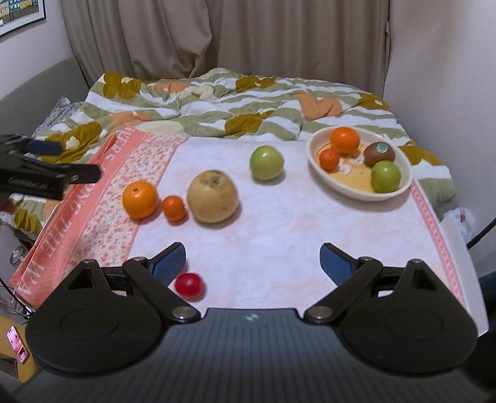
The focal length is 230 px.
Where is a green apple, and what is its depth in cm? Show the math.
Location: (267, 163)
Endpoints: (261, 146), (271, 180)
Size in the image = sqrt((271 - 261)^2 + (180 - 146)^2) = 35 px
Actual size ≈ 5.6 cm
Depth = focal length * actual size / size in the image = 230 * 5.6 / 35 = 36.8 cm
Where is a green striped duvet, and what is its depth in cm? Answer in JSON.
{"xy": [217, 102], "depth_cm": 102.2}
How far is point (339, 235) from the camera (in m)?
0.298
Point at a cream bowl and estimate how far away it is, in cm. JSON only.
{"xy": [406, 183], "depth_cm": 32.0}
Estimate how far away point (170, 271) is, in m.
0.108
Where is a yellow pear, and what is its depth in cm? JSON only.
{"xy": [212, 196], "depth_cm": 28.9}
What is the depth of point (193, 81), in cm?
121.1
